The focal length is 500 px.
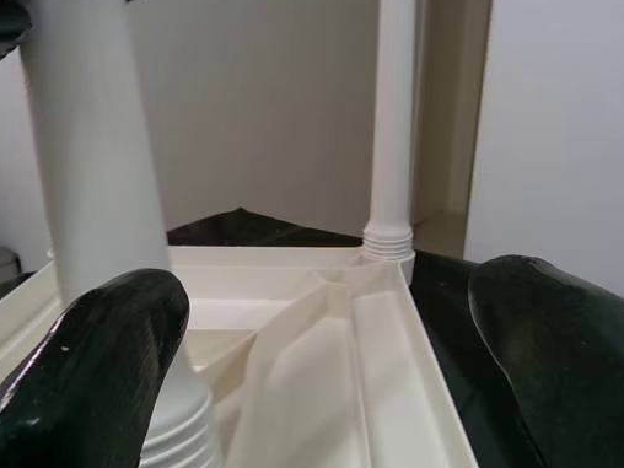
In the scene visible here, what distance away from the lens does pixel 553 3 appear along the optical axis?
1.375 ft

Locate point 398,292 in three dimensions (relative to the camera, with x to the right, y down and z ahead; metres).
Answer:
(0.074, 0.051, 0.434)

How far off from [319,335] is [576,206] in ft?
0.809

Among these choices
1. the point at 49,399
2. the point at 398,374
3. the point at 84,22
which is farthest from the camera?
the point at 398,374

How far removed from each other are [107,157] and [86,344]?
10.7 centimetres

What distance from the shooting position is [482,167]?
0.481m

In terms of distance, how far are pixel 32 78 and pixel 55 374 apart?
126 millimetres

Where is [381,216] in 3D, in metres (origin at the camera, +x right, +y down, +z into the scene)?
(0.060, -0.015, 0.438)

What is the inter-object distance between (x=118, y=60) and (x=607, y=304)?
0.486 ft

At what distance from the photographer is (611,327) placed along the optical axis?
7.0cm

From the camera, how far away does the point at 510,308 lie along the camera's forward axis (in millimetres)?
90

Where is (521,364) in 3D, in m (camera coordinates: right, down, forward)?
(0.035, 0.022, 0.085)

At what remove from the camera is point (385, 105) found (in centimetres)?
44.3

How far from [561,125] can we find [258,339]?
1.031 feet

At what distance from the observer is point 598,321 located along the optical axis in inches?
2.84

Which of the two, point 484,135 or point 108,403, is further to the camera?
point 484,135

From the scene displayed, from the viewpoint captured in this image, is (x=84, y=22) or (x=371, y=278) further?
(x=371, y=278)

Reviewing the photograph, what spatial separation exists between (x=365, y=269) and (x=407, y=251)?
0.130ft

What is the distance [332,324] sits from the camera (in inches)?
18.26

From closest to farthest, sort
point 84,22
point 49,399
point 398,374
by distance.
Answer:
point 49,399, point 84,22, point 398,374

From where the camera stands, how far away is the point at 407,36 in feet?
1.487

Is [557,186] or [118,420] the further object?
[557,186]

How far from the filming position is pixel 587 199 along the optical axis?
42.9 cm
